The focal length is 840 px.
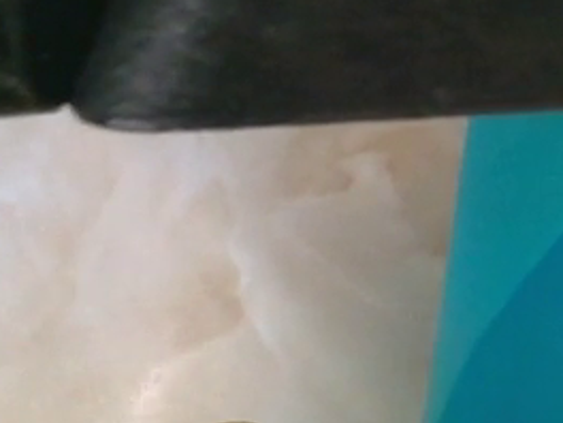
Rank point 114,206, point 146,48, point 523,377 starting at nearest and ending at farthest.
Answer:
1. point 146,48
2. point 523,377
3. point 114,206

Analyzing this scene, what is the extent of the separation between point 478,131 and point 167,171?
0.051 m

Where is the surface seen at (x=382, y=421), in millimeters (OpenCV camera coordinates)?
(15, 30, 124)

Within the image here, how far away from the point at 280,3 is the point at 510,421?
9.1cm

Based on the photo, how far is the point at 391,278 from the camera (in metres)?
0.127

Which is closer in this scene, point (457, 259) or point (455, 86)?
point (455, 86)

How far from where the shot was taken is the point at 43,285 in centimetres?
14.5

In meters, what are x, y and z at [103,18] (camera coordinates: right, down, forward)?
(-0.010, -0.011, 0.049)

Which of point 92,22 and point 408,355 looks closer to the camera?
point 92,22

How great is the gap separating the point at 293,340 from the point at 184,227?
2.6cm

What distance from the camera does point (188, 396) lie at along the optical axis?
0.134m

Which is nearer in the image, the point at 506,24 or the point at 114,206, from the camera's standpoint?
the point at 506,24

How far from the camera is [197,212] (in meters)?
0.139

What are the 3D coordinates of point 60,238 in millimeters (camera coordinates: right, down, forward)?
(-36, 4, 146)

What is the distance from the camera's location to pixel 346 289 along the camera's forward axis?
0.423 ft

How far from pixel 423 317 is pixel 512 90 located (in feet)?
0.243

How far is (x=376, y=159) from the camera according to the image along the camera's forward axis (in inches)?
5.16

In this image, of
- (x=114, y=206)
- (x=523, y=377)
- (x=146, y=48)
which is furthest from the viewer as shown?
(x=114, y=206)

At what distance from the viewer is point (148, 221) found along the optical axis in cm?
14.1

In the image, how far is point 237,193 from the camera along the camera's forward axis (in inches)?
5.40

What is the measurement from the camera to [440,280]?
4.90 inches

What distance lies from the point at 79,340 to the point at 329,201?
46 millimetres
